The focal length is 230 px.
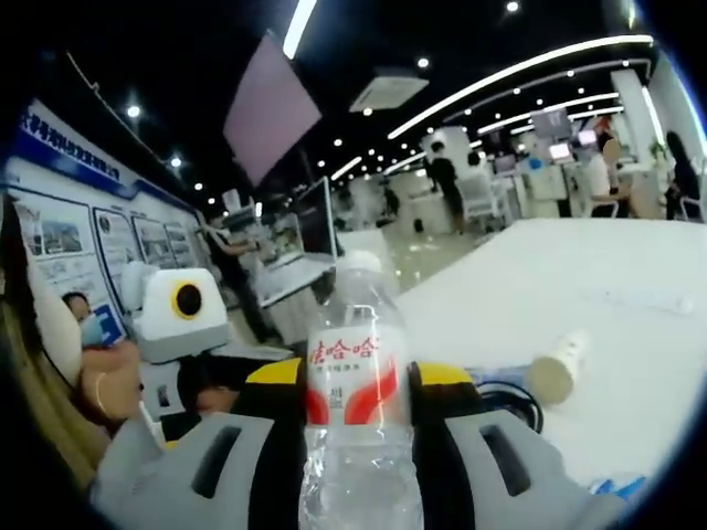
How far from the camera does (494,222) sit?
2.720 metres

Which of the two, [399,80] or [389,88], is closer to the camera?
[399,80]

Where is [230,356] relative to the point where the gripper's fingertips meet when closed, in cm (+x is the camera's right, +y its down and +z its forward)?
(-10.6, 1.5, 1.7)

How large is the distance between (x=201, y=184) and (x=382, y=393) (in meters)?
4.935

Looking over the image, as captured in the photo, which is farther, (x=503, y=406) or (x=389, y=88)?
(x=389, y=88)

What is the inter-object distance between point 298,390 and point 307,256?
0.749m

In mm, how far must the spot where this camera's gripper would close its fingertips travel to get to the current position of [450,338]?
319

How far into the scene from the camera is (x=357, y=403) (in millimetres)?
82

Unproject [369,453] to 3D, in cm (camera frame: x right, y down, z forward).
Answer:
(0.4, 7.6, 6.9)

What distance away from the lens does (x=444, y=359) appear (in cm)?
34.4

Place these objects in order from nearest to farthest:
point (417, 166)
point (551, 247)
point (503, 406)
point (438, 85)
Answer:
point (503, 406), point (551, 247), point (438, 85), point (417, 166)

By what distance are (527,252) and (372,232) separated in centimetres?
164.1

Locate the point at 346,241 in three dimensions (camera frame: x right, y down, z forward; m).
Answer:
(-0.114, -0.180, 2.175)

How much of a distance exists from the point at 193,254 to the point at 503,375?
437.5 cm

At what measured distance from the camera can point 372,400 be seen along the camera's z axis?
0.270 feet

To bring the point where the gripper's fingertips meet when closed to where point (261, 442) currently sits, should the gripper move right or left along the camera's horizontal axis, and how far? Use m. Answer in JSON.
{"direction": "left", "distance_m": 0.037}

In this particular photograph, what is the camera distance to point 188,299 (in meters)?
0.130

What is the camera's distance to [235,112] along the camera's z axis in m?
0.678

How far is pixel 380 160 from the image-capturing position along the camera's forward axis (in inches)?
185.81

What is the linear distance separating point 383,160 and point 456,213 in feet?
7.530

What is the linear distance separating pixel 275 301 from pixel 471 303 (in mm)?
469

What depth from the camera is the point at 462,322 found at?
0.421m

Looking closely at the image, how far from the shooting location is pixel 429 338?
1.372 ft

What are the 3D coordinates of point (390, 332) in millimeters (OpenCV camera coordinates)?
(14, 32, 100)

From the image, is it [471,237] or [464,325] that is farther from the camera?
[471,237]

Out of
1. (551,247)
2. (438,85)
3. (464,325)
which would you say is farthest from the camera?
(438,85)

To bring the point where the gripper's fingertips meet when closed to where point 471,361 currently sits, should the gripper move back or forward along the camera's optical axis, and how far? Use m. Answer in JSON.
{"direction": "forward", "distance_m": 0.184}
